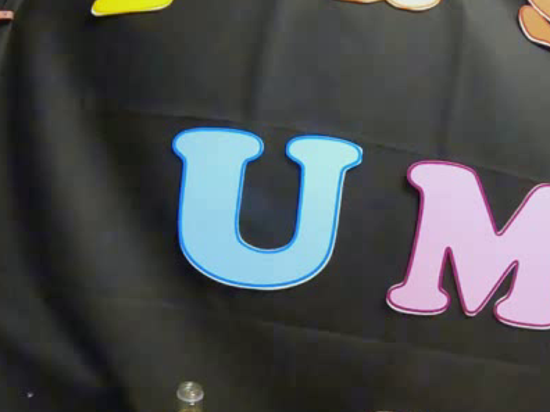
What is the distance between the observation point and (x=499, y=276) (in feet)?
2.306

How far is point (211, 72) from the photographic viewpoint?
78.3cm

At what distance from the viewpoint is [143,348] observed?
2.489ft

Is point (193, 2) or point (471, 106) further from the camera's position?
point (193, 2)

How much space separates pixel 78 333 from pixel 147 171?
38.4 centimetres

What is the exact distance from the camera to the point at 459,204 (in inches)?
28.42

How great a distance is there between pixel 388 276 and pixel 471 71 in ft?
1.490

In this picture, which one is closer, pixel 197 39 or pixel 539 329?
pixel 539 329

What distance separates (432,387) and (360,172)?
0.459m

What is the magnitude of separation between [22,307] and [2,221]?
0.206m

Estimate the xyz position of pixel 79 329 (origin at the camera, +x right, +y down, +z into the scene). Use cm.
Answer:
(-38.9, 25.7, 78.3)

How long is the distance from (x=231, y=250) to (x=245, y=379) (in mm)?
271

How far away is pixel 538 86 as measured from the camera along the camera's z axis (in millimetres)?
702

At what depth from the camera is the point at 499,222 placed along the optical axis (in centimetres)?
70.9

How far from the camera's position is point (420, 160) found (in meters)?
0.738

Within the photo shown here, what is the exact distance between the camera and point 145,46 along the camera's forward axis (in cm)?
80.2

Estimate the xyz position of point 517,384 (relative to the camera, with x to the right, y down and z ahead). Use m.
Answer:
(0.457, 0.360, 0.676)

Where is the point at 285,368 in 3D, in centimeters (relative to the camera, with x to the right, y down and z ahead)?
(1.7, 32.8, 74.5)

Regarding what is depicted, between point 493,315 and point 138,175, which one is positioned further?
point 138,175

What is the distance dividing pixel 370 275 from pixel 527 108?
0.457 m

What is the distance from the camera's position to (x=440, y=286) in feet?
2.368
